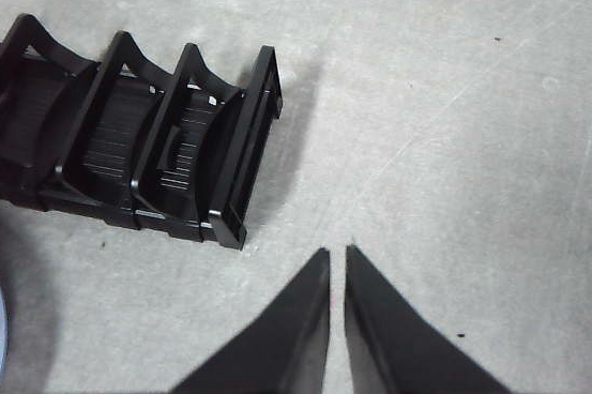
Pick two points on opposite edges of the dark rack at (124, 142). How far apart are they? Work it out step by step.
Physical size ≈ 12.3 cm
Edges: (113, 224), (136, 45)
Size in the image = √((136 - 113)² + (224 - 45)²) = 180 px
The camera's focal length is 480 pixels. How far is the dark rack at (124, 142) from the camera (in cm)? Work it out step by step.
Depth = focal length × physical size / size in the image = 480 × 12.3 / 180 = 32.8 cm
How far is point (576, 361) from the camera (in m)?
0.32
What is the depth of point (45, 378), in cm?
30.2
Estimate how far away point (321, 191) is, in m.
0.36
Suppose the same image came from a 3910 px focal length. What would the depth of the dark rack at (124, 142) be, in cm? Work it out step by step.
Depth = focal length × physical size / size in the image = 3910 × 12.3 / 180 = 267.2 cm
